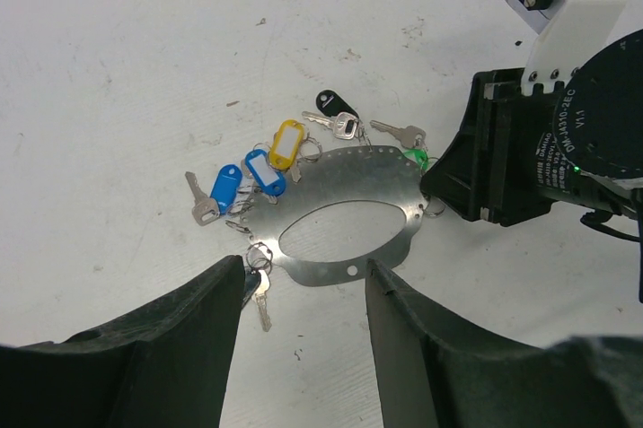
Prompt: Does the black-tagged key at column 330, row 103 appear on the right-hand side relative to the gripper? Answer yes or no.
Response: Yes.

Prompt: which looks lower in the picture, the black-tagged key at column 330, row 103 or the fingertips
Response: The fingertips are lower in the picture.

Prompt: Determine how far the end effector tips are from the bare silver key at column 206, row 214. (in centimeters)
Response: roughly 22 centimeters

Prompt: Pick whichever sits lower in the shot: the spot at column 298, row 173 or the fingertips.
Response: In the shot, the fingertips appear lower than the spot at column 298, row 173.

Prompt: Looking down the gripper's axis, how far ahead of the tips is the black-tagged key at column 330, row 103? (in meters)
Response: 0.24 meters from the fingertips.

